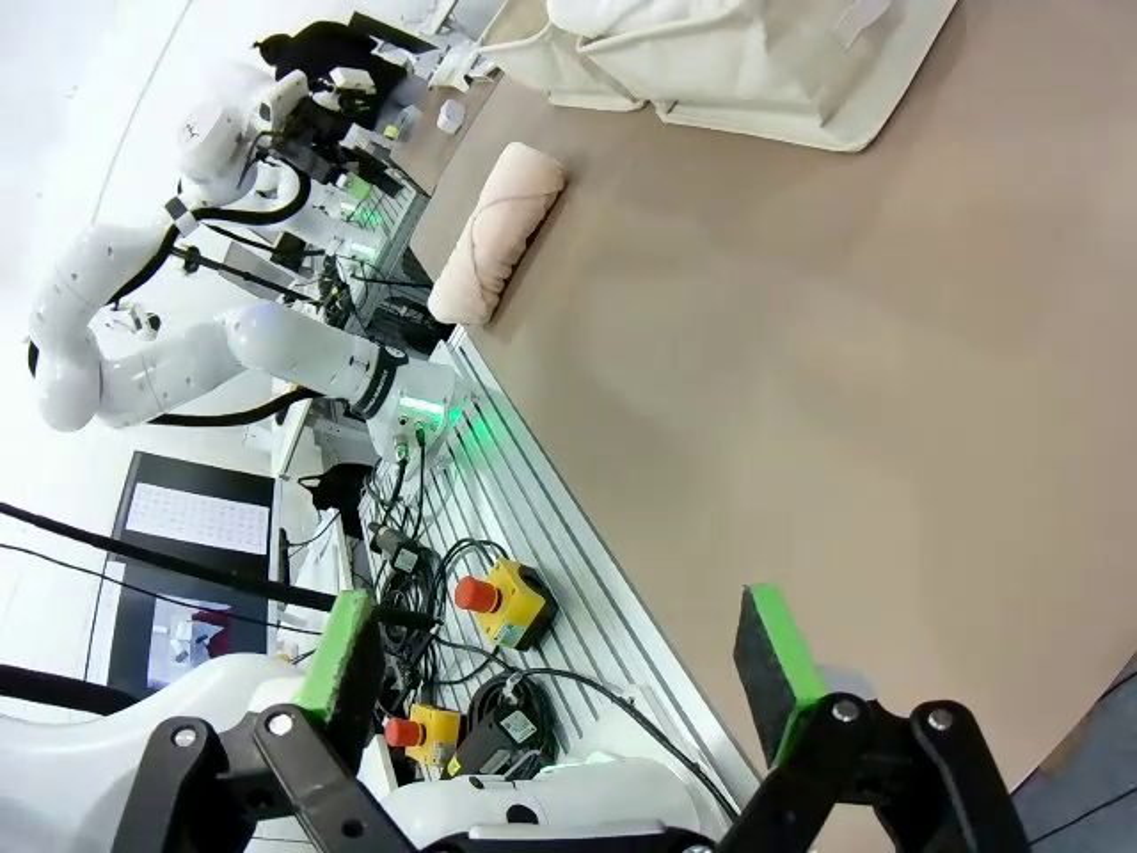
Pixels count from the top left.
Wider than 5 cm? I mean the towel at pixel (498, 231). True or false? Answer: True.
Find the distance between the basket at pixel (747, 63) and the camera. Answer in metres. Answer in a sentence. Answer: The depth of the basket at pixel (747, 63) is 0.343 m.
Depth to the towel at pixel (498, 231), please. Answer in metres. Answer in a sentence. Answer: Measured from the camera, the towel at pixel (498, 231) is 0.674 m away.
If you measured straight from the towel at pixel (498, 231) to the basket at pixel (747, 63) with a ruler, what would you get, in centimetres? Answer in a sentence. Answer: The towel at pixel (498, 231) and the basket at pixel (747, 63) sit about 38.0 cm from each other.
